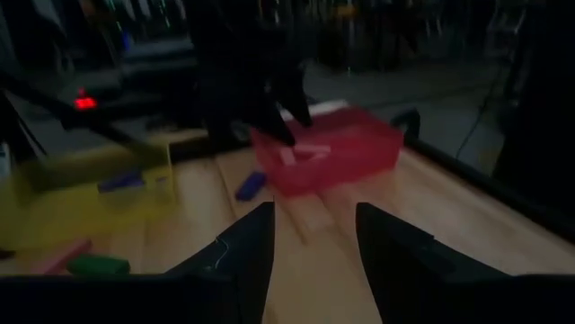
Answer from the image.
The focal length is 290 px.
[request] Which vertical edge of the picture, left or right, is furthest from the pink block located at (52, 265)? Return JSON.
[reply] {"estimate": "right"}
[request] If the pink block located at (52, 265) is the target, is a rightward correction in the camera view the wrong move? Return JSON.
[reply] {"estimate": "yes"}
[request] For the shortest reach from an image edge to the green block located at (88, 265), should the arm enter from the left or right edge? Return JSON.
[reply] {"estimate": "left"}
[request] Would a small rightward shift of the gripper, as seen by the wrist camera, take it away from or toward the green block located at (88, 265)? Return JSON.
[reply] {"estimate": "away from"}
